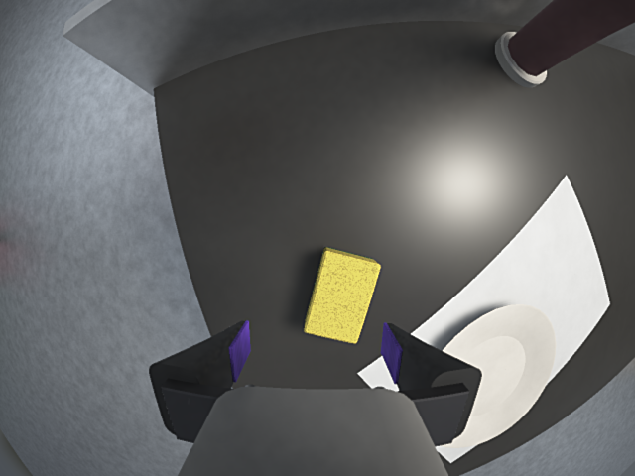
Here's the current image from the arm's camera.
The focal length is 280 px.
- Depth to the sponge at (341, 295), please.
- 10.7 inches
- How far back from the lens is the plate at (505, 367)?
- 12.5 inches
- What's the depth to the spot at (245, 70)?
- 11.5 inches
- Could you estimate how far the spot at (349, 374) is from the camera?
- 12.6 inches
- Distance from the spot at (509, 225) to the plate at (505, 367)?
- 8.1 inches
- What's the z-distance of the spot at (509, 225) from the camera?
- 12.0 inches
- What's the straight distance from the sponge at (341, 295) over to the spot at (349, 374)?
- 4.9 inches
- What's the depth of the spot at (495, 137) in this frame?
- 11.6 inches
